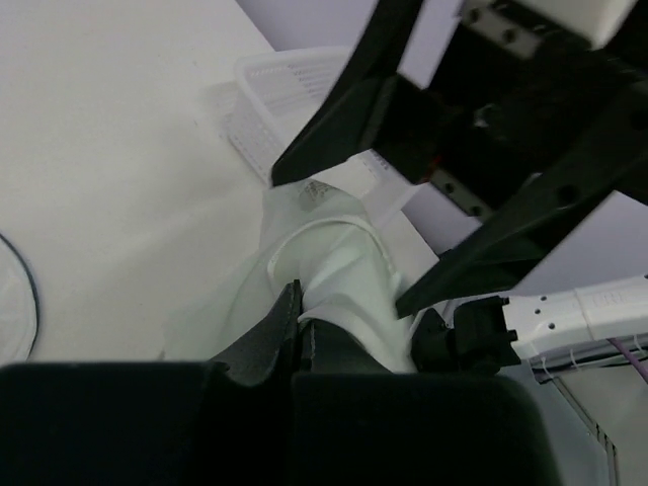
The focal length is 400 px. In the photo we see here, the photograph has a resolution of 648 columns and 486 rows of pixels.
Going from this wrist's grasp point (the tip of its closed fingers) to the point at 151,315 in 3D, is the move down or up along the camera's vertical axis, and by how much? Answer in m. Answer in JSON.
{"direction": "down", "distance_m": 0.048}

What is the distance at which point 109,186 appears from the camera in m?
0.403

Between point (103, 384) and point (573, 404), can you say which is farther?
point (573, 404)

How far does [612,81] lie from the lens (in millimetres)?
144

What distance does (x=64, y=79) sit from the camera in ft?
1.400

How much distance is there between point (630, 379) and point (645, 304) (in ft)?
1.794

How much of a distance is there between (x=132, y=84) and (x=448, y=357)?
1.733ft

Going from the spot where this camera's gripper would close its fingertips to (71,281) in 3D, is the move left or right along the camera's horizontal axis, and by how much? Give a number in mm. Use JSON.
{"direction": "left", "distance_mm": 211}

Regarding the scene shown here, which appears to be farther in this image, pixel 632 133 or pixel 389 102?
pixel 389 102

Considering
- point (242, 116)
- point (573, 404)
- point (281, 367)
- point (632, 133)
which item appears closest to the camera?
point (281, 367)

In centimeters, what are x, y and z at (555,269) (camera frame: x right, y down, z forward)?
(42.3, 4.4, 71.5)

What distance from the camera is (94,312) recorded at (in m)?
0.340

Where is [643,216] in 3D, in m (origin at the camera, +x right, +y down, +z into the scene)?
(0.501, -0.046, 0.612)

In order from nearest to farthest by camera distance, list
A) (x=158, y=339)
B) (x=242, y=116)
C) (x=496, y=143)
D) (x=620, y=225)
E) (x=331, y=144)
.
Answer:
1. (x=496, y=143)
2. (x=331, y=144)
3. (x=158, y=339)
4. (x=242, y=116)
5. (x=620, y=225)

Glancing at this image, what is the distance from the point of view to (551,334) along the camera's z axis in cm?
43.8

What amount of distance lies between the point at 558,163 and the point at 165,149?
430 mm

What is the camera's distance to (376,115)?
0.220 meters

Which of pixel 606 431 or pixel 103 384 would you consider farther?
pixel 606 431

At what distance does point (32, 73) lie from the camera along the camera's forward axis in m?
0.407

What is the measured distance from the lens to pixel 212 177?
49.4 centimetres

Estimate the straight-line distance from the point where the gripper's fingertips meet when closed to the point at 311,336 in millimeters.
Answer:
56

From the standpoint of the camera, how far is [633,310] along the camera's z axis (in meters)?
0.401

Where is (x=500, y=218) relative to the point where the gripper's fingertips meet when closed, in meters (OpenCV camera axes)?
(0.077, -0.029, 0.008)

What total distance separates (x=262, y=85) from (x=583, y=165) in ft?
1.519

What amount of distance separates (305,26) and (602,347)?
79.6cm

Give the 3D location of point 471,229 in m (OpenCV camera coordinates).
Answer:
(0.285, -0.031, 0.757)

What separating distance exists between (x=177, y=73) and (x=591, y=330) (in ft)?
1.975
